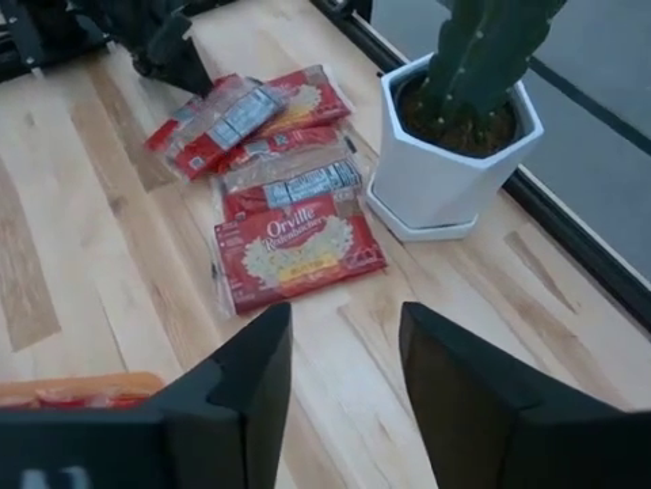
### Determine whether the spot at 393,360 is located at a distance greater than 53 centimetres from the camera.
No.

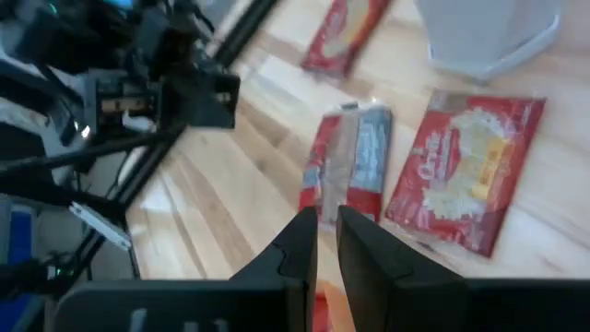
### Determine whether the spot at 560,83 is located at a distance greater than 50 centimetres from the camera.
No.

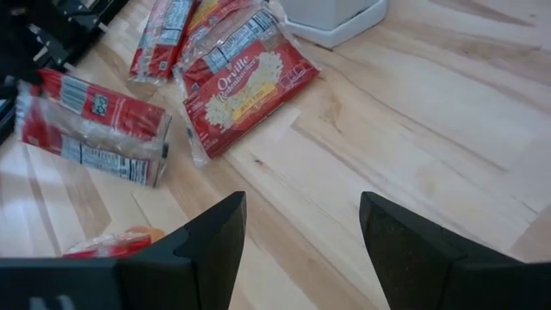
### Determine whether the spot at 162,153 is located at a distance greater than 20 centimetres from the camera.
Yes.

